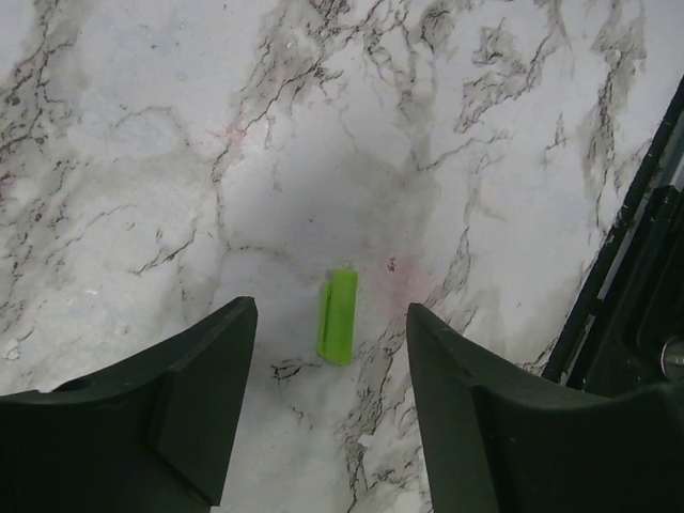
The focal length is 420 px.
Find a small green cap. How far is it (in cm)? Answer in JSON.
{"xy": [339, 315], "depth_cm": 18.5}
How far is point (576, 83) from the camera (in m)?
0.25
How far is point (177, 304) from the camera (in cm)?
17.2
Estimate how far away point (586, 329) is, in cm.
24.3
